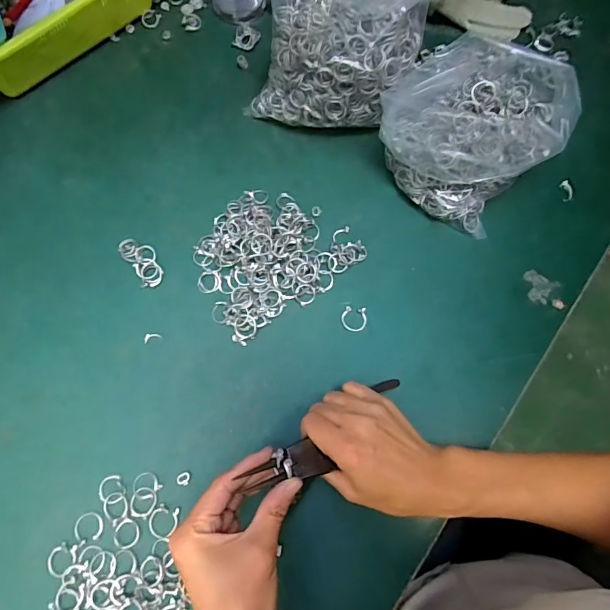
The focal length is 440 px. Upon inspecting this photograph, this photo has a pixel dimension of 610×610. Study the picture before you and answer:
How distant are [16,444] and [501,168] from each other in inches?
20.20

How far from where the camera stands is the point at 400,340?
0.405 metres

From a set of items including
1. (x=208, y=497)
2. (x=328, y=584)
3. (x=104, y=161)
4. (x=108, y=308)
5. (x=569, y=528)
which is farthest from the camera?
(x=104, y=161)

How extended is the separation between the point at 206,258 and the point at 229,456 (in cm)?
19.1

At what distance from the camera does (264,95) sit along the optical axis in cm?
47.5

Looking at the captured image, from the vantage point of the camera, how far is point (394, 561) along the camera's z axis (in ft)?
1.177

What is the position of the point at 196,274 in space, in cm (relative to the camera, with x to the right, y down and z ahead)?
(-10.8, -3.0, 43.7)

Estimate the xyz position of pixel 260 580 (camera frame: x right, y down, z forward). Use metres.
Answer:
(-0.027, 0.165, 0.263)

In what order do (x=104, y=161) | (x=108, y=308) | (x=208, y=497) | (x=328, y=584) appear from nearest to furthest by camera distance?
(x=208, y=497) < (x=328, y=584) < (x=108, y=308) < (x=104, y=161)

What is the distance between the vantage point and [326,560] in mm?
364

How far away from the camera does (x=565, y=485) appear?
1.040 ft

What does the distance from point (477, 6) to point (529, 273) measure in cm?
34.7

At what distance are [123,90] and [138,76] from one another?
1.05 inches

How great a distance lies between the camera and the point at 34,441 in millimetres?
396

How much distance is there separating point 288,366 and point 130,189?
26.2cm

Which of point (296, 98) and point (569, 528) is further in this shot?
point (296, 98)

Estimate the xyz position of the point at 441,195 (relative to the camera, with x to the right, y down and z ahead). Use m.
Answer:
(0.135, -0.109, 0.435)

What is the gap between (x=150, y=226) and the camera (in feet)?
1.503

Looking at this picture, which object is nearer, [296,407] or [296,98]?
[296,407]

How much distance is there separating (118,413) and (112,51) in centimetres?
43.8

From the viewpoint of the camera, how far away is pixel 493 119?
38.6cm

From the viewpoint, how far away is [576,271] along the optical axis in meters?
0.429
